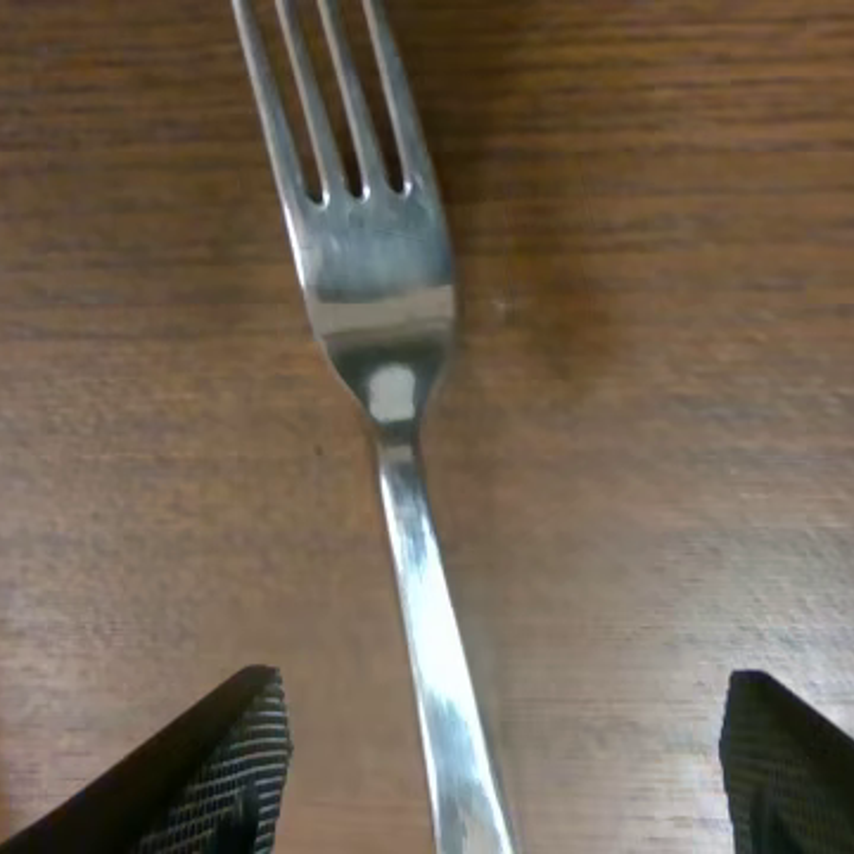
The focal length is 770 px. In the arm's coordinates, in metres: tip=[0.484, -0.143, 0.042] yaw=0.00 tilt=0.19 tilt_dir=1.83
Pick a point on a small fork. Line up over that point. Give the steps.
Small fork: pixel (368, 238)
Spot straight below the gripper: (509, 548)
Offset right in the image ~ -0.023 m
Offset up in the image ~ 0.056 m
Image right, in the arm's axes = (cos(yaw), sin(yaw)) = (cos(0.00), sin(0.00)) = (1.000, 0.000)
Image up, in the arm's axes = (-sin(yaw), cos(yaw)) = (0.000, 1.000)
Move = offset right * image right + offset up * image up = -0.023 * (1.000, 0.000) + 0.056 * (0.000, 1.000) = (-0.023, 0.056) m
New position = tip + move = (0.484, -0.143) + (-0.023, 0.056) = (0.461, -0.087) m
Distance to move = sqrt((-0.023)**2 + 0.056**2) = 0.061 m
Lined up to begin with (within 0.02 m)? 0.061 >= 0.02, so no
